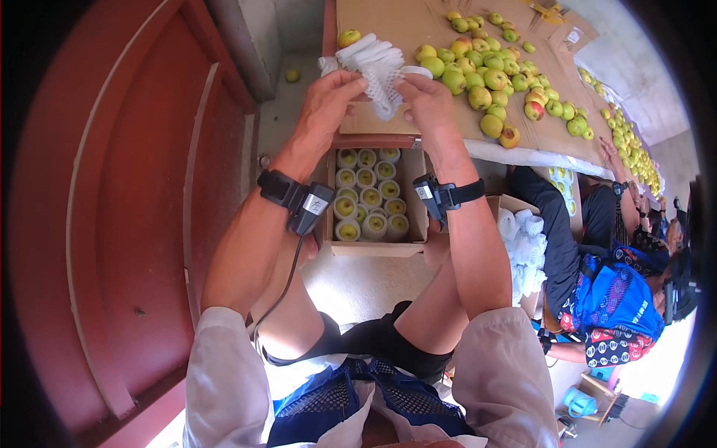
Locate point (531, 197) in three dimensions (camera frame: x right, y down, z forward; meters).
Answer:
(0.632, -0.123, 0.646)

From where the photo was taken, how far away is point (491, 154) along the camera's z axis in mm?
454

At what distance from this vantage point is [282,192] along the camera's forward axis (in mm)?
255

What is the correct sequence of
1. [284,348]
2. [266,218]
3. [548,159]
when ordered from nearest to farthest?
1. [266,218]
2. [284,348]
3. [548,159]

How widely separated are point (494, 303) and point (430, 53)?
1.883ft

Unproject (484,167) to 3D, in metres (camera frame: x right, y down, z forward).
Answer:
(0.578, -0.292, 0.886)

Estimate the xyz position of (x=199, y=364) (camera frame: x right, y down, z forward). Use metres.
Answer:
(-0.175, 0.147, 0.179)

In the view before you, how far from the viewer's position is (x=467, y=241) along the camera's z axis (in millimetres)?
285

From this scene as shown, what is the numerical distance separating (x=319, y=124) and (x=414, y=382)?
15.66 inches

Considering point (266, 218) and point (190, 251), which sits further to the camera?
point (190, 251)

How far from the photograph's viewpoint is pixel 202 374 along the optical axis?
16.8 cm

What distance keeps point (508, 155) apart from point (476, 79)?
216mm

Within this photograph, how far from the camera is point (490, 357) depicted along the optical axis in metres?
0.210

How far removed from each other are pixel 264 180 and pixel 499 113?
0.555 meters

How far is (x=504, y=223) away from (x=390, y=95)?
0.541 m

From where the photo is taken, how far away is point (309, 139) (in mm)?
253

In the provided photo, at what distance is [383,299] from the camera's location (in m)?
0.818

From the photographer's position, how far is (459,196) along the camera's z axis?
0.883 ft

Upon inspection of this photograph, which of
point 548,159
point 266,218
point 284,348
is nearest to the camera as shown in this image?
point 266,218

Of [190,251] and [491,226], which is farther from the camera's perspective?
[190,251]

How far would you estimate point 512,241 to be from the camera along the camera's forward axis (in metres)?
0.636

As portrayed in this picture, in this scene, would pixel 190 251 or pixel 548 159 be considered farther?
pixel 548 159

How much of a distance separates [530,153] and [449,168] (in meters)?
0.434
